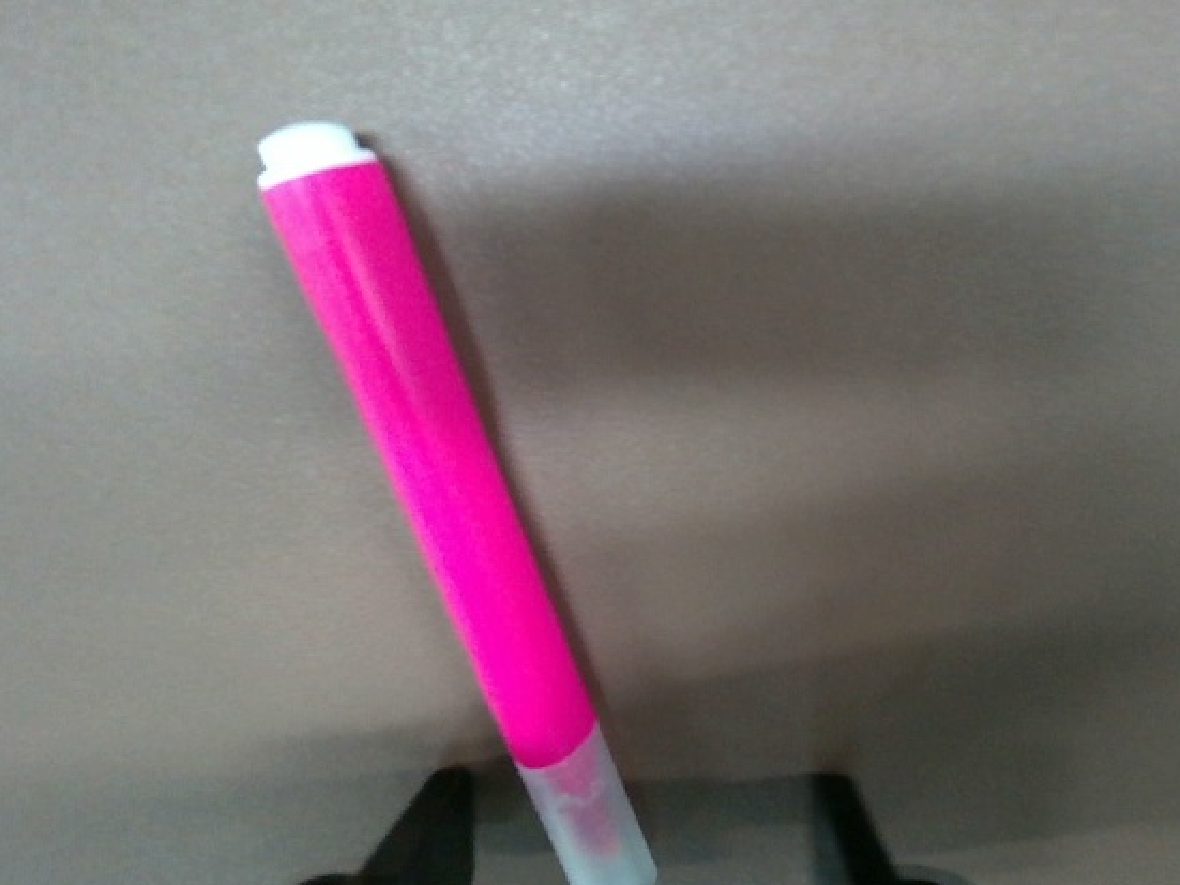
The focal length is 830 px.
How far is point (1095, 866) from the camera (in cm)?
16.0
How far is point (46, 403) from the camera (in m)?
0.127
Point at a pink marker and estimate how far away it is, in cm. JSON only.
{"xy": [330, 200], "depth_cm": 10.8}
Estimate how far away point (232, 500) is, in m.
0.133
